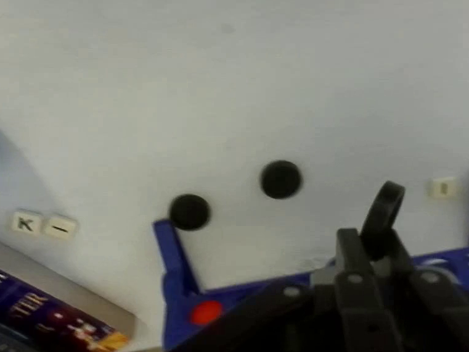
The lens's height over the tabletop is 10.8 inches.
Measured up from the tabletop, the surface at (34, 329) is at 1.2 inches.
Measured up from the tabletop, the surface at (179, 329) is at 2.9 inches.
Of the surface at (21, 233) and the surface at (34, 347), the surface at (34, 347) is higher.
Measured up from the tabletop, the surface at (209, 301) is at 2.0 inches.
